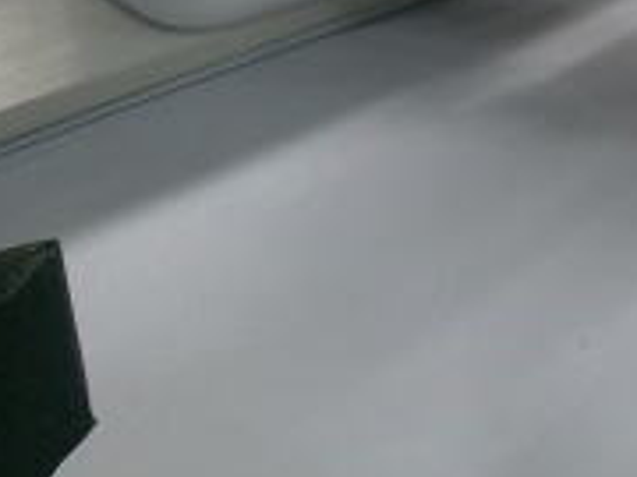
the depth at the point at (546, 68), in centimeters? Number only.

27.9

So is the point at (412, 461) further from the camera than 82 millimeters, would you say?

Yes

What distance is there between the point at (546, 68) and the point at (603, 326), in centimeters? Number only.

12.4

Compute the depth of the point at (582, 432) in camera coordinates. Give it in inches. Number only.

6.5

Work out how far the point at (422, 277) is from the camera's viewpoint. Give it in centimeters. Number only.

20.2

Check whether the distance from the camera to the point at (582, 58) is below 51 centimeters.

Yes

